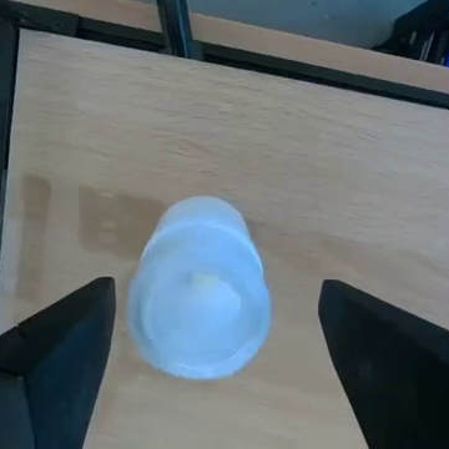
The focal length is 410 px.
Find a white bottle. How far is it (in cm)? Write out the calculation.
Pixel: (198, 294)
Opposite edges: (130, 288), (266, 288)
Apparent span = 266 - 130 = 136 px
Physical span ≈ 2.9 cm
Distance from the camera = focal length * physical span / apparent span = 410 * 2.9 / 136 = 8.7 cm
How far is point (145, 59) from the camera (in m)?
0.13
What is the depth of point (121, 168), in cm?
13.7
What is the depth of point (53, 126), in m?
0.14
